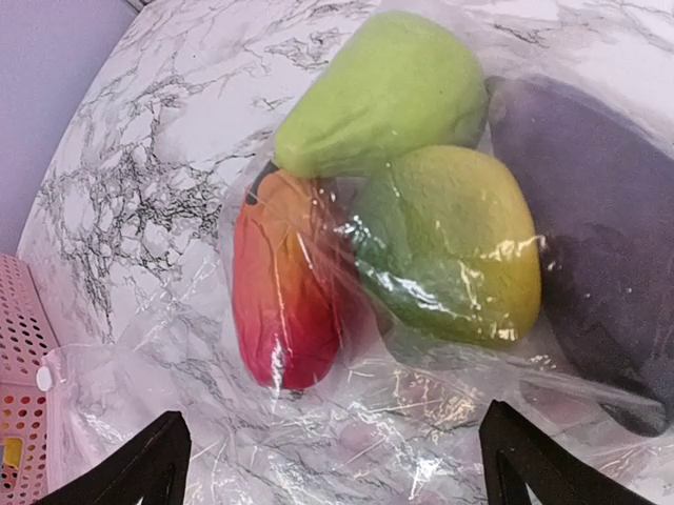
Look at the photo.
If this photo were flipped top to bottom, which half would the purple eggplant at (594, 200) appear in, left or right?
Right.
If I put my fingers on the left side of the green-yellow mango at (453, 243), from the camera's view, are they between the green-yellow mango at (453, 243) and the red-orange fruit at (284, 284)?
Yes.
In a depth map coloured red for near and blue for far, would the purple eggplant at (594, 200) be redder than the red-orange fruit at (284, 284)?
Yes.
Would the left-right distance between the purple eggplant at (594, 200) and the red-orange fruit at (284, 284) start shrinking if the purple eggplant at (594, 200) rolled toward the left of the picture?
Yes.
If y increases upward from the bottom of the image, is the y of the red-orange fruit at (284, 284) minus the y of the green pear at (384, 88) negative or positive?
Negative.
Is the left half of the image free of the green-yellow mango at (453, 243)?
Yes.
